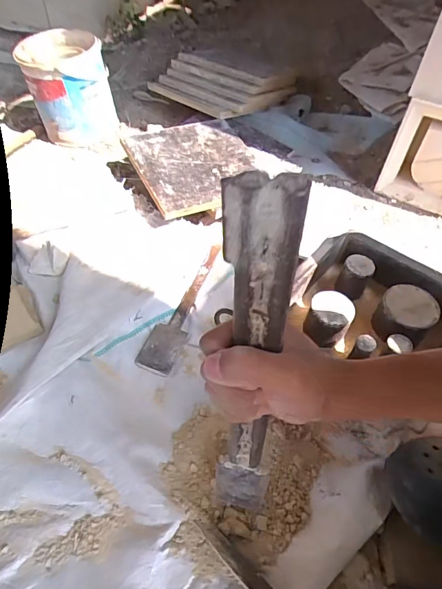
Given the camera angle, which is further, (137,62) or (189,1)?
(189,1)

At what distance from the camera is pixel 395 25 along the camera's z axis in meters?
1.477

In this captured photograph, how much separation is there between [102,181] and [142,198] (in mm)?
112

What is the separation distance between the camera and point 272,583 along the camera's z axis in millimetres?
431

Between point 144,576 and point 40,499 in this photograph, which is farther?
point 40,499

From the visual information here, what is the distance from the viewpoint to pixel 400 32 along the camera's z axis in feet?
4.653

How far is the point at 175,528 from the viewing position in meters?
0.461

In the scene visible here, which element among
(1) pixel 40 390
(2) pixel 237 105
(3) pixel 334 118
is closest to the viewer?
(1) pixel 40 390

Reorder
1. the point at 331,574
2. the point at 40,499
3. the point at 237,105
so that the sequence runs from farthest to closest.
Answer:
the point at 237,105 → the point at 40,499 → the point at 331,574

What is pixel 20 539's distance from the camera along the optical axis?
46.0 centimetres

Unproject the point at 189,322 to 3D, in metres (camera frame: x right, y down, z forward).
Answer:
(-0.053, 0.047, 0.658)

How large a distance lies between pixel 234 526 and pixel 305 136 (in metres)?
0.809

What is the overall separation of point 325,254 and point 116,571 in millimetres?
486

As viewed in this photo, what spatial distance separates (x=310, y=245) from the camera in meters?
0.821

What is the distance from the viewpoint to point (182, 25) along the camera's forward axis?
1.207 metres

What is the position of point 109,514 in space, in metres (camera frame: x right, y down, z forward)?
(-0.136, 0.268, 0.478)

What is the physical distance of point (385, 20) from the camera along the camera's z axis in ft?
4.790

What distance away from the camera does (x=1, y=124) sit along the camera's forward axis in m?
0.954

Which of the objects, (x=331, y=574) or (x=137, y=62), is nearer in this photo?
(x=331, y=574)

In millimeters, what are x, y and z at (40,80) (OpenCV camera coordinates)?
(-350, -417, 763)

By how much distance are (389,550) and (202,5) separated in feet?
4.815

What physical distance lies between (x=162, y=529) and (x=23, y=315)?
1.213 feet

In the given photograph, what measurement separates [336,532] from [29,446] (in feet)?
1.307
